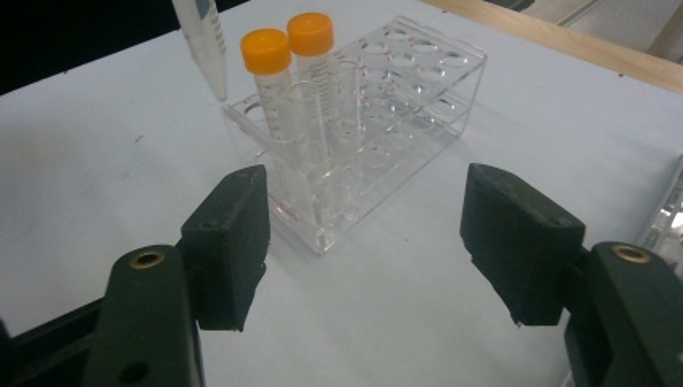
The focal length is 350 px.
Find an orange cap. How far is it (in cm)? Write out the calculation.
Pixel: (310, 26)
Edge pixels: (289, 34), (332, 34)
Size in the image = 332 - 289 = 43 px
Real size ≈ 1.9 cm
Depth = focal length * real size / size in the image = 350 * 1.9 / 43 = 15.5 cm
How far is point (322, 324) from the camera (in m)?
0.193
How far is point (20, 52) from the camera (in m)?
0.409
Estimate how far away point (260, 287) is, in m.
0.207
